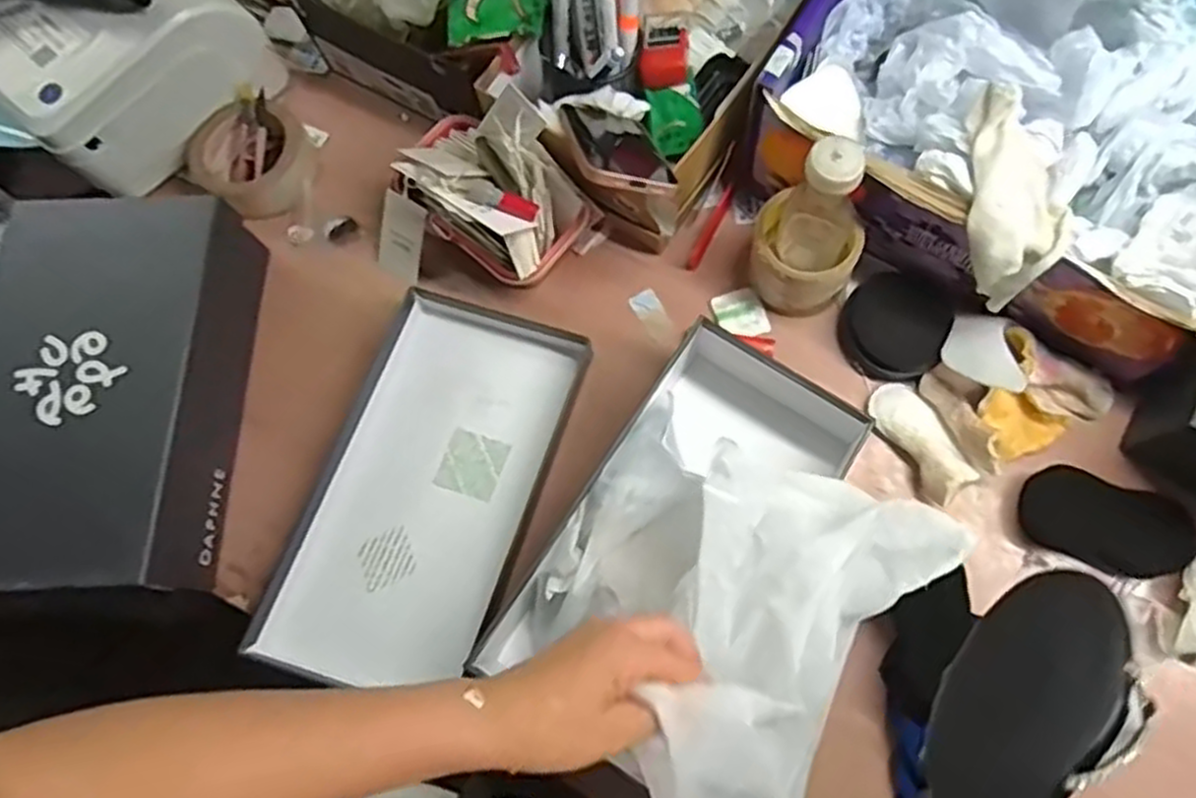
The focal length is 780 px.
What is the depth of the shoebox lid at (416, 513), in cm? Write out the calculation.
Endpoints: (512, 314), (336, 686)
True span ≈ 33.2 cm
Span in the image = √((512 − 336)² + (686 − 314)²) = 412 px
Depth = focal length × true span / span in the image = 780 × 33.2 / 412 = 62.9 cm
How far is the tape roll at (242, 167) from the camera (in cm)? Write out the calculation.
Endpoints: (185, 159), (316, 159)
True span ≈ 12.0 cm
Span in the image = 316 − 185 = 131 px
Depth = focal length × true span / span in the image = 780 × 12.0 / 131 = 71.5 cm
